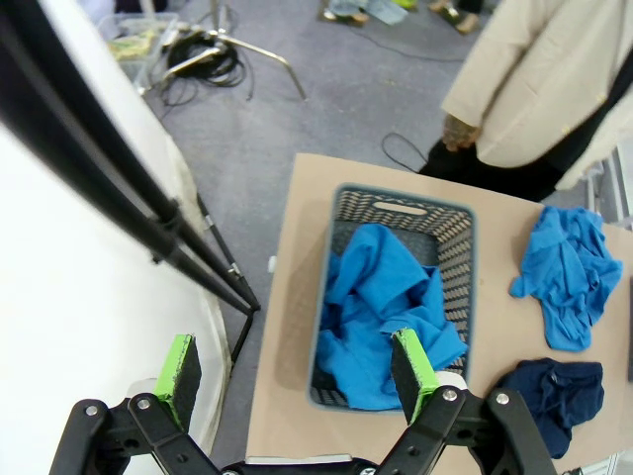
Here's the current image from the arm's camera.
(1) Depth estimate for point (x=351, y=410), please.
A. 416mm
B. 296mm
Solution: A. 416mm
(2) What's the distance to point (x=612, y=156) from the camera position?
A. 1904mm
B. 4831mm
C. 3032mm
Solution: A. 1904mm
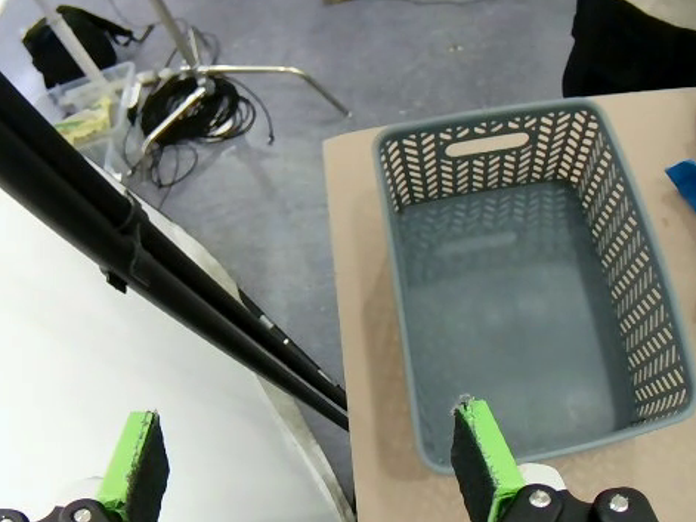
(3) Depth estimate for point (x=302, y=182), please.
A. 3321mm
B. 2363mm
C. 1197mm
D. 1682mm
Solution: D. 1682mm
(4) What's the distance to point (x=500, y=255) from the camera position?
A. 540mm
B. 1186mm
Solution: A. 540mm
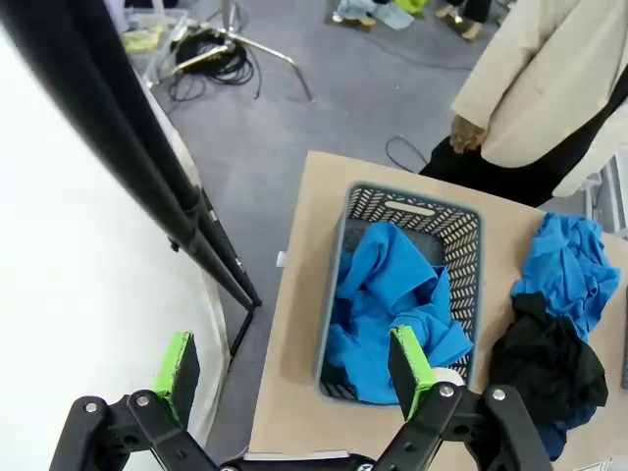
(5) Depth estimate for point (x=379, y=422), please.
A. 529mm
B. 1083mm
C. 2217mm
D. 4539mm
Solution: A. 529mm
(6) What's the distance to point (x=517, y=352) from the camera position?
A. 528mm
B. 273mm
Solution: A. 528mm
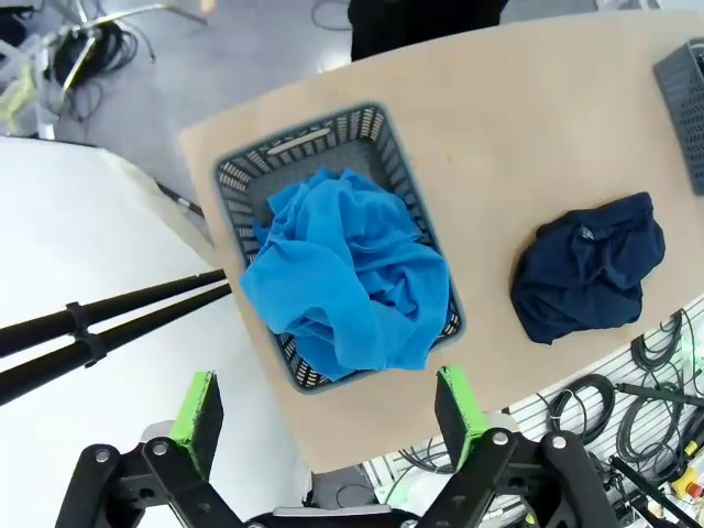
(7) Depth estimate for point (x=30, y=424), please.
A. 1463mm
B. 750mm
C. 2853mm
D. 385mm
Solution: D. 385mm
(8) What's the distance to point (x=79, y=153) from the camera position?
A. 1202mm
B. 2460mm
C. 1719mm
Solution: A. 1202mm
